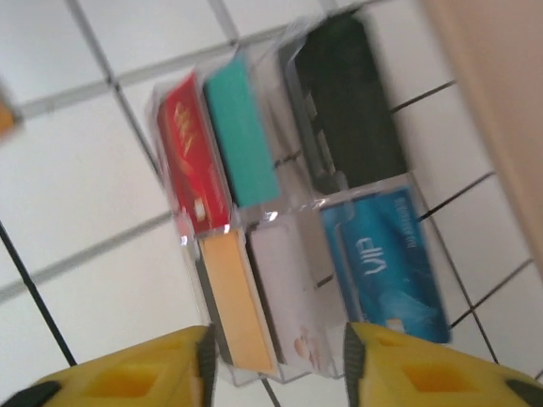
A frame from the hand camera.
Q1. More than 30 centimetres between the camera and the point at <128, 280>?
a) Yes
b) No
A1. b

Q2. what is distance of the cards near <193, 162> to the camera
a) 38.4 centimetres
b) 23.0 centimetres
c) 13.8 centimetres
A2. b

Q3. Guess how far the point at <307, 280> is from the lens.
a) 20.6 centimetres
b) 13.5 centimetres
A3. a

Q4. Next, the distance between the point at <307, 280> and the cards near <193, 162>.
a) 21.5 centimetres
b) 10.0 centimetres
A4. b

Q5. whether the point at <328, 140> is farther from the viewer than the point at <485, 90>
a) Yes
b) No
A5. b

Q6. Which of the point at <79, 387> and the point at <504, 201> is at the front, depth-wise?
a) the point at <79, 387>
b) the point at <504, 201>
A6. a

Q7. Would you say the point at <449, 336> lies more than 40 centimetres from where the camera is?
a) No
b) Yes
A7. a

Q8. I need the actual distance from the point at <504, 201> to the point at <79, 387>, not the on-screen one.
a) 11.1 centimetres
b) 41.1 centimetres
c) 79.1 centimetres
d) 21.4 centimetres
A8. b

